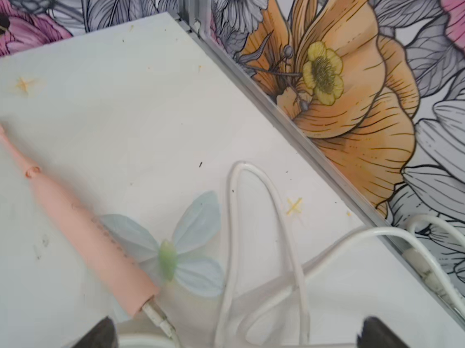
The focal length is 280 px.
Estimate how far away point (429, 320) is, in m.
0.234
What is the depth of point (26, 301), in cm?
20.5
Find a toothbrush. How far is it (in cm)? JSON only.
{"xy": [128, 283], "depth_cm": 20.1}
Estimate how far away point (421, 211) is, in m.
0.292
